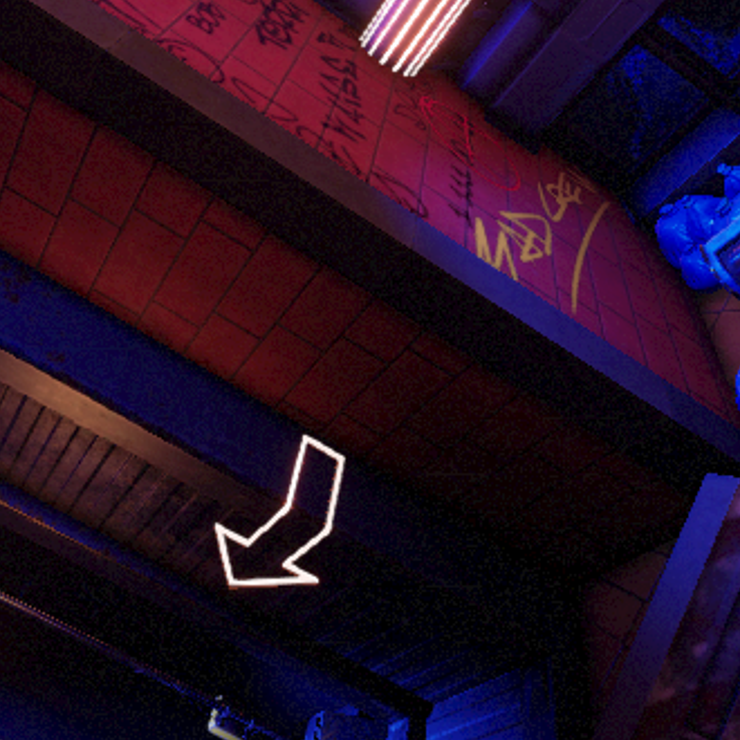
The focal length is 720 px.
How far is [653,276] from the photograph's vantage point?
27.6ft

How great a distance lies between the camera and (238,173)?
496 cm

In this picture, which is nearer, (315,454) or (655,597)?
(655,597)

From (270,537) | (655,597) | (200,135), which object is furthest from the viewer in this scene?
(270,537)

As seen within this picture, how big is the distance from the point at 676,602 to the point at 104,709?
9779mm

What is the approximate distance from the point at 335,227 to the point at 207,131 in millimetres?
1129

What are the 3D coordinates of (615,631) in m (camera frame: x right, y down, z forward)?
(2.19, 2.40, 7.20)

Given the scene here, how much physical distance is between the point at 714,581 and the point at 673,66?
5.77 m

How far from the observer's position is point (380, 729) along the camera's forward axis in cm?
885

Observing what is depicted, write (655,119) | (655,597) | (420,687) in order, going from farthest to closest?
1. (655,119)
2. (420,687)
3. (655,597)

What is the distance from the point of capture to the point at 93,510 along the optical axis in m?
6.97

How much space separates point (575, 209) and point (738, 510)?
3807 millimetres

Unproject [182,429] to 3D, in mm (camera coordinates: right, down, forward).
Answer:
(-1619, 497, 5947)

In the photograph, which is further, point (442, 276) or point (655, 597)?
point (655, 597)

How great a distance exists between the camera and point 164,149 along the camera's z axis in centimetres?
488

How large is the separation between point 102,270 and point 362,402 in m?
2.58

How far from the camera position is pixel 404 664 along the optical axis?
26.2 feet

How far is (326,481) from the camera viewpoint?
661 centimetres

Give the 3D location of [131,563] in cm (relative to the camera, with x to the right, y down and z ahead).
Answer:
(-251, 200, 723)

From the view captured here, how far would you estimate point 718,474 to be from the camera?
6335mm

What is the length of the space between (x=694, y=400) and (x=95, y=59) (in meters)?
5.41

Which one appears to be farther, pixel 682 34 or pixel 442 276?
pixel 682 34

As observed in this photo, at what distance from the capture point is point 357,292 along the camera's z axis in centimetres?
577
